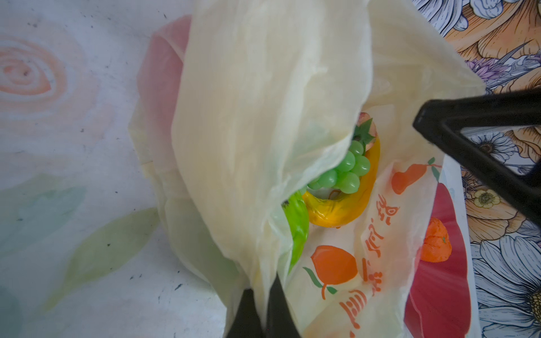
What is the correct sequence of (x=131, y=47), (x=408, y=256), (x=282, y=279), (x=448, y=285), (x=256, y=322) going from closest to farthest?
(x=256, y=322) < (x=282, y=279) < (x=131, y=47) < (x=408, y=256) < (x=448, y=285)

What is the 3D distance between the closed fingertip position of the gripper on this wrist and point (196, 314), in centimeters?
7.8

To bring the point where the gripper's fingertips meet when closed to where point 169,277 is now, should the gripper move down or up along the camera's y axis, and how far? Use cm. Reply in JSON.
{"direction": "down", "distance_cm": 2.2}

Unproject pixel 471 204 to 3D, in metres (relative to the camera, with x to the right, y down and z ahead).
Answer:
(0.706, 0.133, 0.645)

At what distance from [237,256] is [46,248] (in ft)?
0.34

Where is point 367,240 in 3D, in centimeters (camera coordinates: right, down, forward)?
(10.3, 7.2, 18.8)

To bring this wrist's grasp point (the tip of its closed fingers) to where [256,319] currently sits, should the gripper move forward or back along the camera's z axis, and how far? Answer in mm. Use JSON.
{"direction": "back", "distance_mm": 33}

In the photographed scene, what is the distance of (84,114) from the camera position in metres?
0.12

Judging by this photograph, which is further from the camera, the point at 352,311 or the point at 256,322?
the point at 352,311

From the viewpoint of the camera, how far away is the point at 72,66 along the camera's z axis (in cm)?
11.7

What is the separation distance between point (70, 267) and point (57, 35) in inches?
5.07

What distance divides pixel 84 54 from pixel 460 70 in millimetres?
310

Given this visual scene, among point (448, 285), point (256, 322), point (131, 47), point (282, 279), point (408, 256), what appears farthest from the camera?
point (448, 285)

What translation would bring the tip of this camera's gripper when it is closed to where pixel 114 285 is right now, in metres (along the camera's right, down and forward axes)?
(-0.088, 0.017, 0.019)

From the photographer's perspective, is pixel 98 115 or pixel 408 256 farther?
pixel 408 256

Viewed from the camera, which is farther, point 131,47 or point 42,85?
point 131,47

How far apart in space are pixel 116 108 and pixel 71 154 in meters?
0.04

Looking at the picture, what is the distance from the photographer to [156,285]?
0.12 metres

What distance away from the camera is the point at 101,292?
10.9cm

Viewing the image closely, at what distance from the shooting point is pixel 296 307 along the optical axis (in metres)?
0.16

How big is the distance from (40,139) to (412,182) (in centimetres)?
30.0

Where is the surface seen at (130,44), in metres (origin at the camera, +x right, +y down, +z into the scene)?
(-0.096, -0.080, 0.137)

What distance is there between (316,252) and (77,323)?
0.555 feet

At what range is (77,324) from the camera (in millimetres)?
102

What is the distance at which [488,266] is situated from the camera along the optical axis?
57.2 cm

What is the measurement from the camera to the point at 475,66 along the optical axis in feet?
1.72

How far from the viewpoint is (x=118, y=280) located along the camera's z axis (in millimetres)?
114
